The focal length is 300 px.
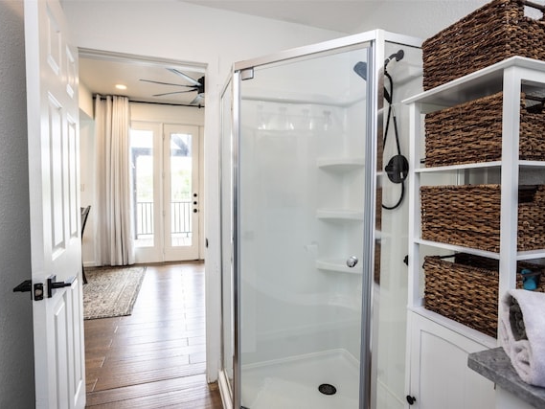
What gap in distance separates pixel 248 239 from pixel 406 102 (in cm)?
109

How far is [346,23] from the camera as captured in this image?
2.18 m

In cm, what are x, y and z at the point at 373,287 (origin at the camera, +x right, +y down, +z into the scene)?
(45, 38, 135)

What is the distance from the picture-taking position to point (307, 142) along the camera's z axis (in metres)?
2.01

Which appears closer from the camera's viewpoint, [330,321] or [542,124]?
[542,124]

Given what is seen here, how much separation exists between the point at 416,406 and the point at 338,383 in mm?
763

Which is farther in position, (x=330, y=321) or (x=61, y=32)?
(x=330, y=321)

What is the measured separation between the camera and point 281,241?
6.53ft

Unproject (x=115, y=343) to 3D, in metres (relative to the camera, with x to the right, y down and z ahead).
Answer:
(-1.32, 1.16, 2.44)

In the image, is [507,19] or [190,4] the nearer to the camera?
[507,19]

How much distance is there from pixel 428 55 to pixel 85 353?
2958 mm

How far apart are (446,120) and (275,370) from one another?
5.65 feet

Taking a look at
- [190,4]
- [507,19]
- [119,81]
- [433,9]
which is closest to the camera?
[507,19]

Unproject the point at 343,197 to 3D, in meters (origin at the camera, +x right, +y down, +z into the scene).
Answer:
(0.43, -0.04, 1.82)

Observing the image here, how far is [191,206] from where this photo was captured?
16.9 ft

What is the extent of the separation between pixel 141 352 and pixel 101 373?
31cm

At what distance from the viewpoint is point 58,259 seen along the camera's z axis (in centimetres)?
122

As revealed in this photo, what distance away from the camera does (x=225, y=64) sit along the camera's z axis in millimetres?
2001

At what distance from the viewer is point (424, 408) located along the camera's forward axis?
3.68 feet

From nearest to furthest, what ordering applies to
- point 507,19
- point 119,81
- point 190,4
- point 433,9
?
point 507,19, point 433,9, point 190,4, point 119,81

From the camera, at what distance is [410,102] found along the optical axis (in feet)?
4.00

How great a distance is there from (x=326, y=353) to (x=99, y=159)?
4299 mm

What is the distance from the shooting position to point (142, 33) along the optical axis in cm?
183
